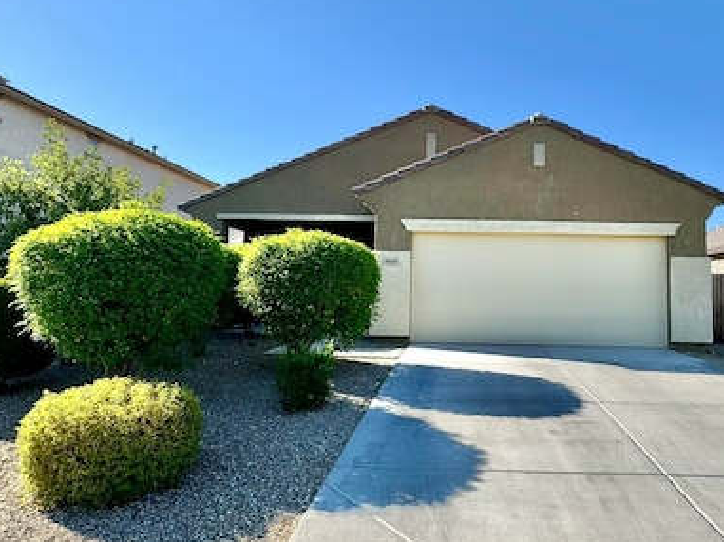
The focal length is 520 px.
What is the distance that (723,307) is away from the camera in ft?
40.9

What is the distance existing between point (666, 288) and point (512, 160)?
458 centimetres

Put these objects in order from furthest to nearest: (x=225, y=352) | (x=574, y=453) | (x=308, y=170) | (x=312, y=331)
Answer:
(x=308, y=170) → (x=225, y=352) → (x=312, y=331) → (x=574, y=453)

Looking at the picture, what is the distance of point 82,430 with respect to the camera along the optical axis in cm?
435

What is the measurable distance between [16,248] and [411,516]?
522 cm

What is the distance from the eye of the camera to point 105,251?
19.9 feet

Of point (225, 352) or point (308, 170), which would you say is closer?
point (225, 352)

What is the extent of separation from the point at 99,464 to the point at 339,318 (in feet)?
13.3

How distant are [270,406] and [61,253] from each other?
2.83m

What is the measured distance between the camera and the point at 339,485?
4.50 metres

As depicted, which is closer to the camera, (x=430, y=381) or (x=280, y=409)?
(x=280, y=409)

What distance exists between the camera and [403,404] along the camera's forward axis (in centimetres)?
671

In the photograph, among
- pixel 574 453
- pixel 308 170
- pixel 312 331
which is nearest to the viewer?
pixel 574 453

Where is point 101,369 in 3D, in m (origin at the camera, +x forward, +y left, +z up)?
(7.93, 3.49, -1.36)

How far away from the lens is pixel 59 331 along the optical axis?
20.1 feet

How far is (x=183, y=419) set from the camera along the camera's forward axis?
4.77 m

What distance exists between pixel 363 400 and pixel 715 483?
413 cm

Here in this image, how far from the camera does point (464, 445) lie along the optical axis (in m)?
5.22

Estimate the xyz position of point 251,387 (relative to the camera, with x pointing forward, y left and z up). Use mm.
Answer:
(7702, 1461, -1627)

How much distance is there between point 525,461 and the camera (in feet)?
15.6

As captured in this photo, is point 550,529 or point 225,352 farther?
point 225,352

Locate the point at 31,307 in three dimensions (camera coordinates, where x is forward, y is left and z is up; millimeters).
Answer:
(6214, 3421, -379)

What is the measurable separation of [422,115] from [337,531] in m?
14.0
